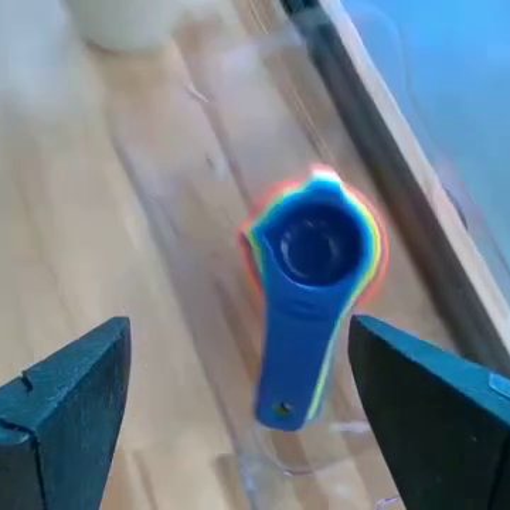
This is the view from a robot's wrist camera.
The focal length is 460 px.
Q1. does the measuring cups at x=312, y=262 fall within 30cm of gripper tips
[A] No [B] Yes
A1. [B] Yes

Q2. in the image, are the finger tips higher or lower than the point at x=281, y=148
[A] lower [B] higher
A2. [A] lower

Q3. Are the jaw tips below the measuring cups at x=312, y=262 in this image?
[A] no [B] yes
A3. [B] yes

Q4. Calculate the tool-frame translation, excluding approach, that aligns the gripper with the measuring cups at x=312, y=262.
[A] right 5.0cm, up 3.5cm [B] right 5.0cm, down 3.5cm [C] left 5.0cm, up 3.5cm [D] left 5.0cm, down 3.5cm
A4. [B] right 5.0cm, down 3.5cm

